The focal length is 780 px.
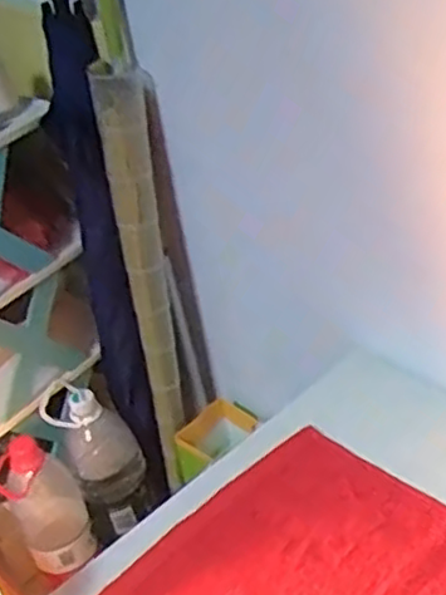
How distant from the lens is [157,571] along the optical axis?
596mm

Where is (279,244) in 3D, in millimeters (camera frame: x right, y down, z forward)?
(80, -75, 1103)

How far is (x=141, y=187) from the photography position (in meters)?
0.811

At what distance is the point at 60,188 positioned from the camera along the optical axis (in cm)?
86.5

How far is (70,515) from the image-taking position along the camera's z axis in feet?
3.259

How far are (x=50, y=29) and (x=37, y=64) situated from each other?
9.6 cm

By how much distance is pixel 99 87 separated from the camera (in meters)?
0.792

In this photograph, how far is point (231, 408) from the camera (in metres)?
1.001

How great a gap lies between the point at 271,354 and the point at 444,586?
2.065 ft

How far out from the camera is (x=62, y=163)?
0.856 meters

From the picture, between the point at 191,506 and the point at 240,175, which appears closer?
the point at 191,506

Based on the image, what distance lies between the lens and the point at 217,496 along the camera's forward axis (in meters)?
0.648

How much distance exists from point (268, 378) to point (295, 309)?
0.368ft

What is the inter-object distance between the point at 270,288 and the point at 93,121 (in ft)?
1.307

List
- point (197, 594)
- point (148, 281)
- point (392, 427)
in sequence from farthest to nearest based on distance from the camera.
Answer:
point (148, 281) → point (392, 427) → point (197, 594)

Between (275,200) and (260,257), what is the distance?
0.084 meters

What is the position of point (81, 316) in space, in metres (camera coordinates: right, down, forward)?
(-0.169, 0.024, 0.949)

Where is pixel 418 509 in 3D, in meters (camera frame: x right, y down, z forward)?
(0.157, 0.169, 0.609)

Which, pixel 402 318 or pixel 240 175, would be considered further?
pixel 240 175

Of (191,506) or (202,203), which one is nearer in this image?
(191,506)

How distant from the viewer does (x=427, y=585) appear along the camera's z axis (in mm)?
552

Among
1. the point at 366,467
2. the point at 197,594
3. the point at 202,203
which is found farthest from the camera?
the point at 202,203

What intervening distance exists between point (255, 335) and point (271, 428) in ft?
1.443
